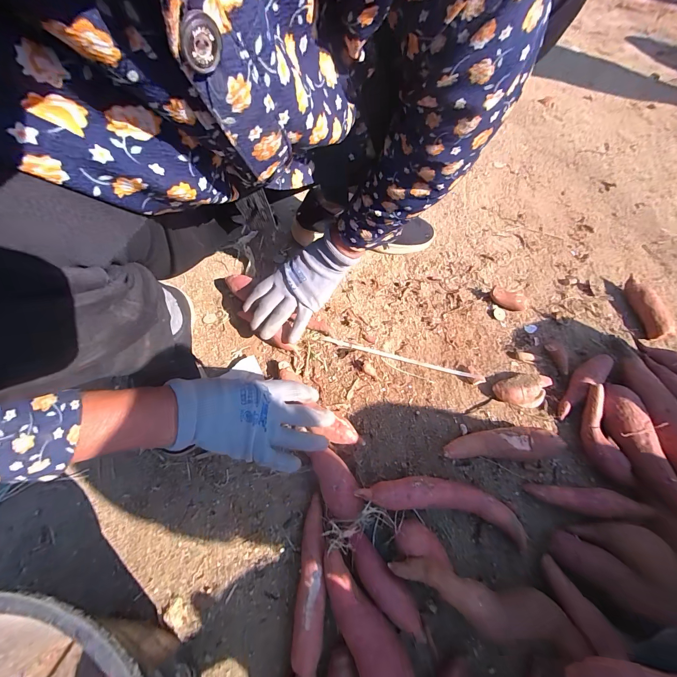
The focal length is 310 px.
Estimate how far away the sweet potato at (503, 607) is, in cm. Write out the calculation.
Edge pixels: (389, 563), (592, 653)
Real span: about 22.1 cm
Span in pixels = sqrt((592 - 389)^2 + (653 - 563)^2) = 222 px
Distance = focal length * real span / span in pixels = 310 * 22.1 / 222 = 30.9 cm
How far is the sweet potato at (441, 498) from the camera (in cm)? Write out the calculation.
Edge pixels: (359, 488), (528, 541)
Real span: about 20.1 cm
Span in pixels = sqrt((528 - 359)^2 + (541 - 488)^2) = 177 px
Distance = focal length * real span / span in pixels = 310 * 20.1 / 177 = 35.2 cm
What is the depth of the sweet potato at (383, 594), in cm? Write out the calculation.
Edge pixels: (350, 540), (425, 637)
Real span: about 12.8 cm
Span in pixels = sqrt((425 - 350)^2 + (637 - 540)^2) = 123 px
Distance = focal length * real span / span in pixels = 310 * 12.8 / 123 = 32.3 cm
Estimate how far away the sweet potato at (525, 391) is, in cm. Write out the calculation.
Edge pixels: (492, 385), (552, 385)
Real span: about 8.2 cm
Span in pixels = 552 - 492 = 60 px
Distance = focal length * real span / span in pixels = 310 * 8.2 / 60 = 42.4 cm
